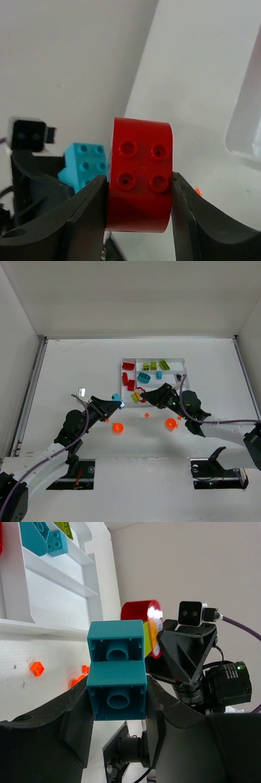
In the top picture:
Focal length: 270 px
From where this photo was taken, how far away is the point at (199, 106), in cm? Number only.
41.8

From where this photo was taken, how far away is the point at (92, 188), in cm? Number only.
12.0

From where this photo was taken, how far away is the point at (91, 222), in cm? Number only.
10.2

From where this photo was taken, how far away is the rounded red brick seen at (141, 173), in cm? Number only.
13.0

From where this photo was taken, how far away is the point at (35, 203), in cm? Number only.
26.8

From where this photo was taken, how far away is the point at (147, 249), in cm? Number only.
44.9

